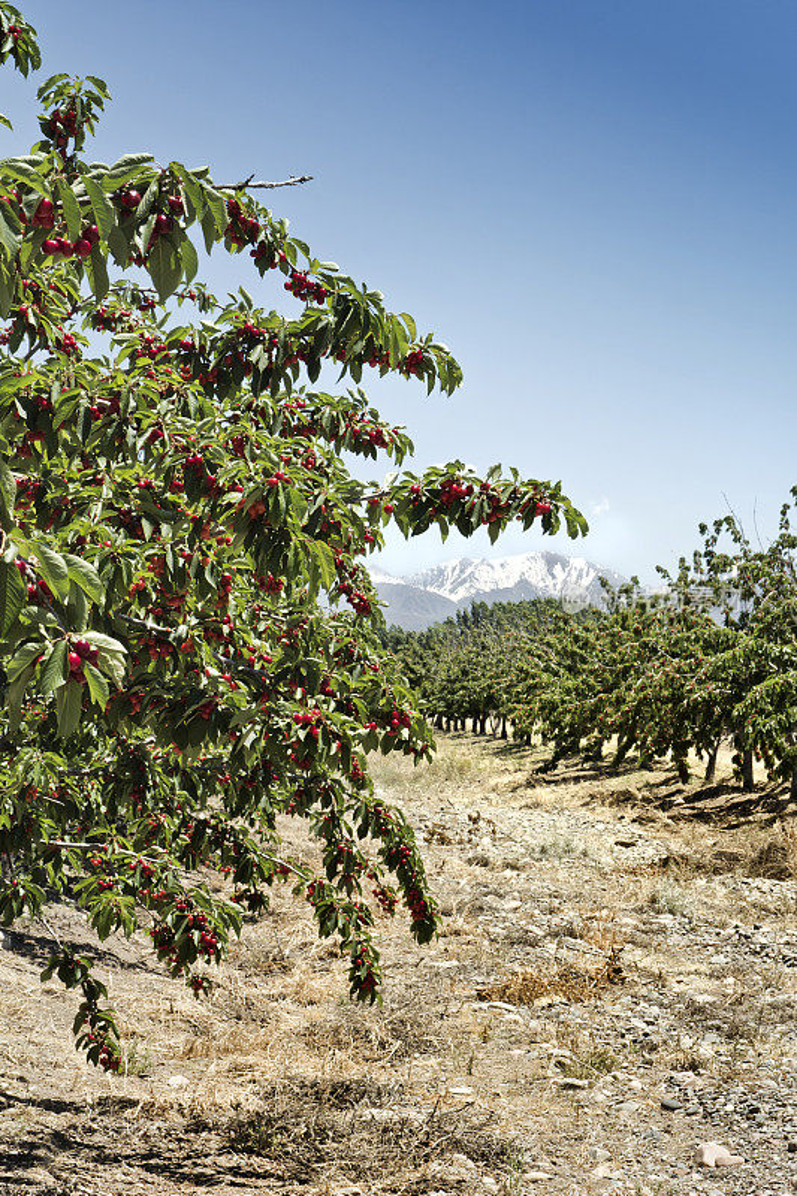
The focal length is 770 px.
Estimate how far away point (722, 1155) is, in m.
5.605
